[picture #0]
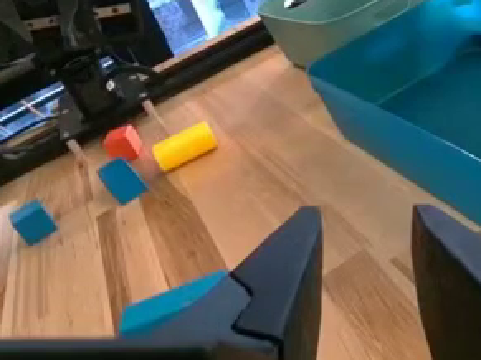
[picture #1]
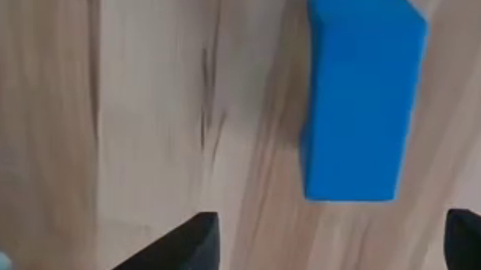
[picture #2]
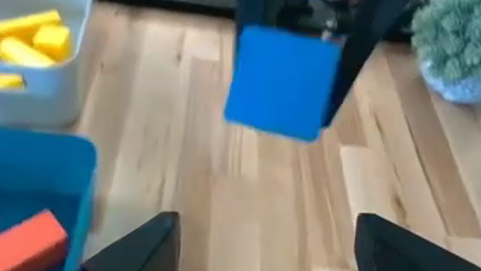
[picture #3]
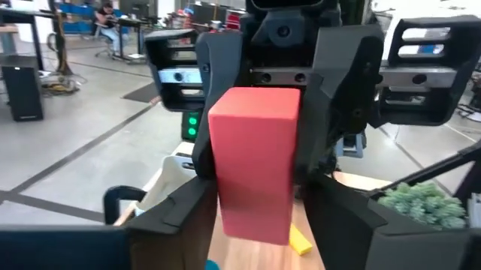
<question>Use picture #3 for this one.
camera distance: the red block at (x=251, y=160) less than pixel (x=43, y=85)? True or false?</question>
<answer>True</answer>
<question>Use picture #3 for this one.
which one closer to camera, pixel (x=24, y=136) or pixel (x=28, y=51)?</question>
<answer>Pixel (x=24, y=136)</answer>
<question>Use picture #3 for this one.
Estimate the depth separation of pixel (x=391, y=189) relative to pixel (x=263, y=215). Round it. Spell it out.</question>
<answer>Forty-four centimetres</answer>
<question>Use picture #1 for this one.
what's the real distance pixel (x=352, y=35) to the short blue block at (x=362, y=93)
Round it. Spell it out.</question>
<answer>Two centimetres</answer>
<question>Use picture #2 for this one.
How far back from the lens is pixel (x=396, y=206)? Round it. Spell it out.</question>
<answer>Forty-three centimetres</answer>
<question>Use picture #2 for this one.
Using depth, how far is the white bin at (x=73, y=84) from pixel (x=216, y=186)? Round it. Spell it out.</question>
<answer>Sixteen centimetres</answer>
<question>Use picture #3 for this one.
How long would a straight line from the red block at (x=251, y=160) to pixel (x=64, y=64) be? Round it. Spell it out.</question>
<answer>Four hundred eighty-nine centimetres</answer>
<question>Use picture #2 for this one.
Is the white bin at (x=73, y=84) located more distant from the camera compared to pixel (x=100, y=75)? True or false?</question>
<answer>False</answer>
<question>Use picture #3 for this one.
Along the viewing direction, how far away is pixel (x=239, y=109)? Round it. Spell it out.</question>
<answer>Nine centimetres</answer>
